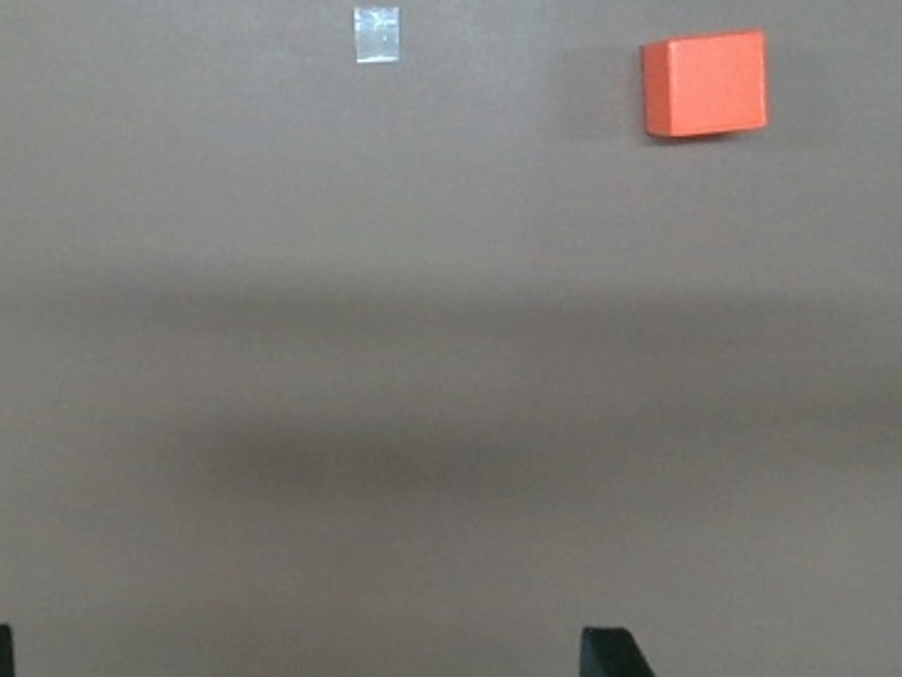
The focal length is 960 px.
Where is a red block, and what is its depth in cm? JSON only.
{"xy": [702, 78], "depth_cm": 48.1}
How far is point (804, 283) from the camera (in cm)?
54.3
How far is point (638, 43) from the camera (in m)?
0.519
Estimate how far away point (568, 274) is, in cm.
54.4
